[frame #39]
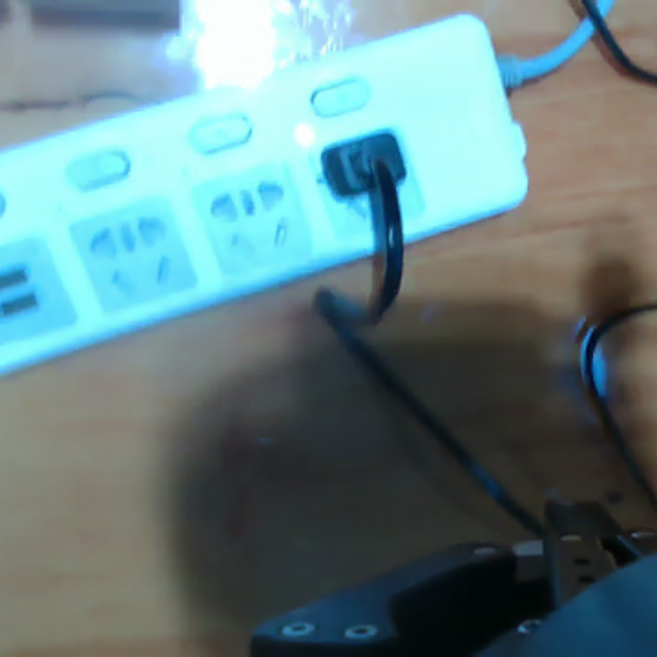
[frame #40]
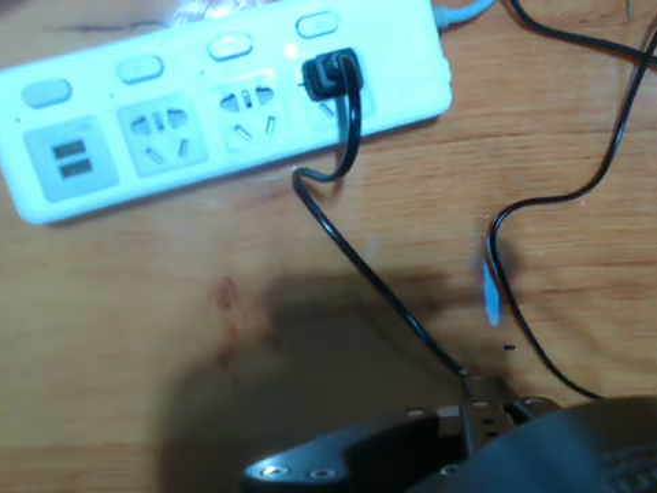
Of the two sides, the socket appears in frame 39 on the left.
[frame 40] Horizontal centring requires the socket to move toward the right.
